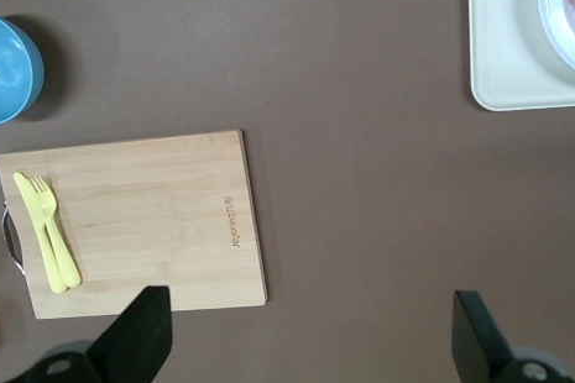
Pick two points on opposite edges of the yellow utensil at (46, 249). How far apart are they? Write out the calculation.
Real size ≈ 16.9 cm
Edge pixels: (20, 173), (61, 292)
Apparent size = √((61 - 20)² + (292 - 173)²) = 126 px
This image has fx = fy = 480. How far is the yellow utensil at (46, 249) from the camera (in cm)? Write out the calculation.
Distance = focal length · real size / apparent size = 480 · 16.9 / 126 = 64.4 cm
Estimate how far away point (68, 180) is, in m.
0.62
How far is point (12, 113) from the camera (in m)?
0.59
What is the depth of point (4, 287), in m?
0.67
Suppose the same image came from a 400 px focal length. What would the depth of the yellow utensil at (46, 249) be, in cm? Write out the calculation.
Distance = focal length · real size / apparent size = 400 · 16.9 / 126 = 53.7 cm
